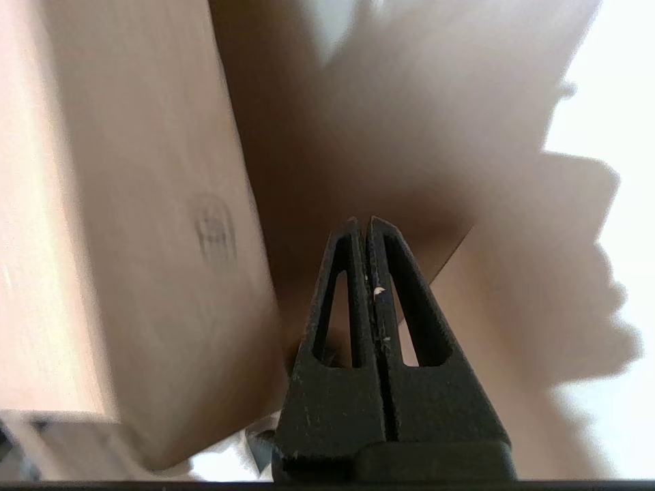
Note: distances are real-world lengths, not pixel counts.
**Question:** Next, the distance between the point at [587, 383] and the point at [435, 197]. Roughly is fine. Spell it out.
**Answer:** eleven centimetres

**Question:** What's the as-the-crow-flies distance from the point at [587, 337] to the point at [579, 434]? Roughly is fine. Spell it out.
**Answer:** six centimetres

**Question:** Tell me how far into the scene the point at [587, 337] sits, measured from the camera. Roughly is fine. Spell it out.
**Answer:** nineteen centimetres

